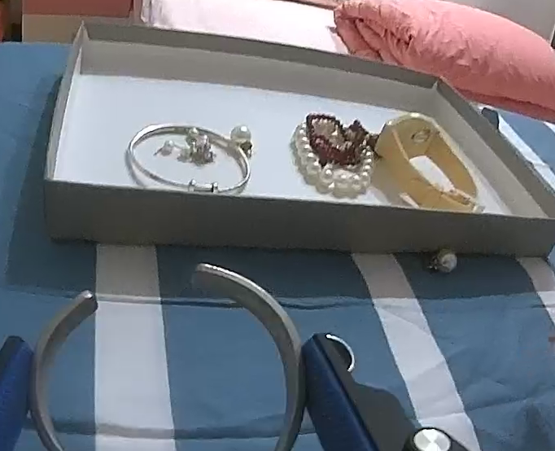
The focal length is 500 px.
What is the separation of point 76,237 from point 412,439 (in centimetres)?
18.3

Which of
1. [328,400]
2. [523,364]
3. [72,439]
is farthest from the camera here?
[523,364]

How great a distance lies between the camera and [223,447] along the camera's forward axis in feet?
0.545

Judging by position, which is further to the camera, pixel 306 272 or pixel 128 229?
pixel 306 272

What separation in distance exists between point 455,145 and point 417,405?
275 mm

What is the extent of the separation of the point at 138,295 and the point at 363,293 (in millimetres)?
110

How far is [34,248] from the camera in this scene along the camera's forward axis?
0.684 ft

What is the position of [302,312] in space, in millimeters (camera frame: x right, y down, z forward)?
(12, 39, 226)

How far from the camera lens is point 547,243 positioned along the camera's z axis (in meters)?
0.312

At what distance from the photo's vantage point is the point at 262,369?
0.197 metres

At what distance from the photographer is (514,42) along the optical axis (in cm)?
128.8

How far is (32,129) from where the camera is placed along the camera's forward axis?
27.6 cm

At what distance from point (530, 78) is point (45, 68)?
1338mm

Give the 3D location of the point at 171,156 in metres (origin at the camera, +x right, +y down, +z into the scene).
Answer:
(-0.062, -0.041, 0.287)

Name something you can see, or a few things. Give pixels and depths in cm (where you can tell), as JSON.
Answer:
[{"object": "cream watch", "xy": [424, 170]}, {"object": "grey tray", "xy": [302, 236], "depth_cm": 24.7}, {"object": "silver charm bangle", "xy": [188, 155]}, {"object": "silver open bangle", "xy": [163, 391]}, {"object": "pink quilt", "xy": [440, 48], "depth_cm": 118.3}, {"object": "small earring", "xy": [444, 261], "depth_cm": 27.5}]

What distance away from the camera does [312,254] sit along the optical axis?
25.7 centimetres

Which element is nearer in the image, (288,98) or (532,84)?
(288,98)

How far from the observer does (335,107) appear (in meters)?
0.403
